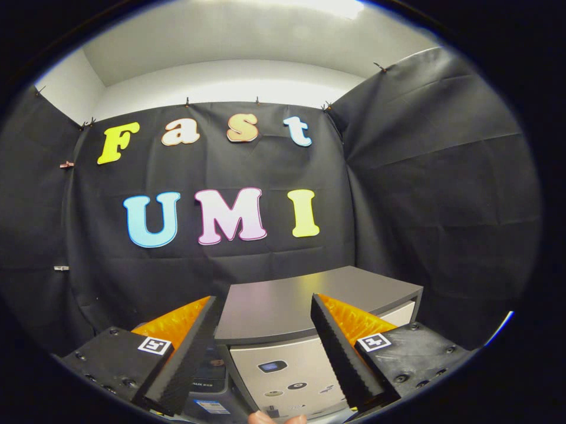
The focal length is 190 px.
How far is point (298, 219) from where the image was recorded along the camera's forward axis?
1.081 m

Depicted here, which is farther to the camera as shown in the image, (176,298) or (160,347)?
(176,298)

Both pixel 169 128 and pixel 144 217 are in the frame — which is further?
pixel 169 128

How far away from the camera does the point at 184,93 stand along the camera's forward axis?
1066 mm

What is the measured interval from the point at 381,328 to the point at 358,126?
1187 mm

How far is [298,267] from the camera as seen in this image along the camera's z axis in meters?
1.028

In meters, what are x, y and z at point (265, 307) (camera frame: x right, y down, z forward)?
(-0.032, 0.216, 0.336)

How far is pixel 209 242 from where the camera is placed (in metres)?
0.908

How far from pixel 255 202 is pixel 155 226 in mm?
558

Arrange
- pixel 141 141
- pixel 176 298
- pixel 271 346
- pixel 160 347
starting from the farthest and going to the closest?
pixel 141 141, pixel 176 298, pixel 271 346, pixel 160 347

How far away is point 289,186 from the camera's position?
111.5 cm

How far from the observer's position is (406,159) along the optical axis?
0.718 meters

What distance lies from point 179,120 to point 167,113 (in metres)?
0.137

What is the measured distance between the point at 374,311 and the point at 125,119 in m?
1.685

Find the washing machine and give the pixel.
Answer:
(289,368)

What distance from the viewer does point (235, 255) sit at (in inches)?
37.02

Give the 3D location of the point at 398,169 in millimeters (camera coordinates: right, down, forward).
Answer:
(550, -231, 775)

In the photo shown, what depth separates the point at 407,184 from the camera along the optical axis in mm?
737
